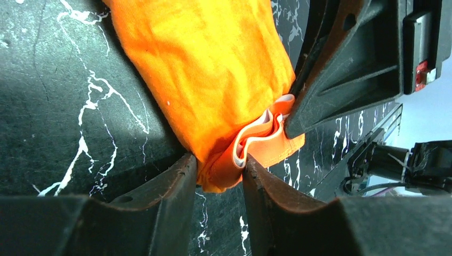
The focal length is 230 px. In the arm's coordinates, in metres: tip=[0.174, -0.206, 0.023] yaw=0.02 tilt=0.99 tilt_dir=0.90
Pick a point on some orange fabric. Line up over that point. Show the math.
Orange fabric: at (204, 50)
Going straight down, the gripper lands at: (203, 153)
Gap right in the picture ≈ -0.020 m
Gap up in the picture ≈ 0.062 m
Picture right, in the arm's axes = (cos(yaw), sin(yaw)) = (cos(0.02), sin(0.02)) = (1.000, 0.020)
Picture up, in the arm's axes = (-sin(yaw), cos(yaw)) = (-0.020, 1.000)
Move = gap right × picture right + gap up × picture up = -0.020 × (1.000, 0.020) + 0.062 × (-0.020, 1.000) = (-0.021, 0.062) m
Target = tip + move = (0.174, -0.206) + (-0.021, 0.062) = (0.153, -0.144) m
Distance to move = √((-0.021)² + 0.062²) = 0.065 m
Lined up already (within 0.02 m)? 0.065 ≥ 0.02, so no
